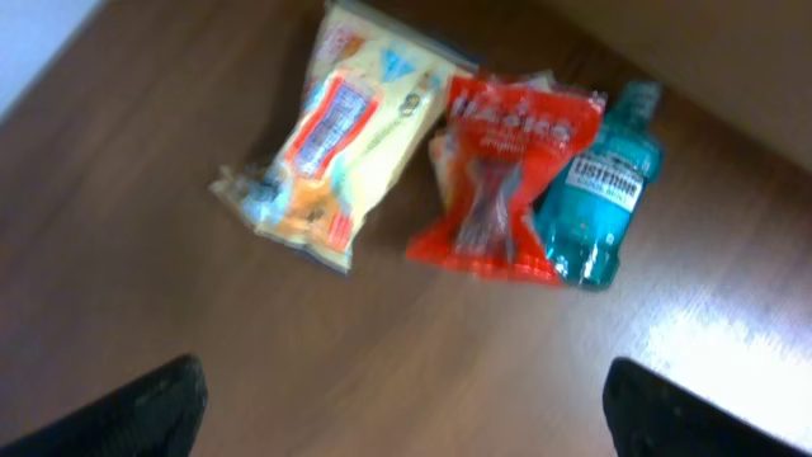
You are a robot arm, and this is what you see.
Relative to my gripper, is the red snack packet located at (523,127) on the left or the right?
right

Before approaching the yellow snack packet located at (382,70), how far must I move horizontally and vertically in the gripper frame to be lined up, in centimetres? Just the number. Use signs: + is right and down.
[-2, -5]

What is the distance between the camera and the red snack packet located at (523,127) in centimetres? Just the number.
29

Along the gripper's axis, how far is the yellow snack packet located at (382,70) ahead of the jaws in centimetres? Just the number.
28

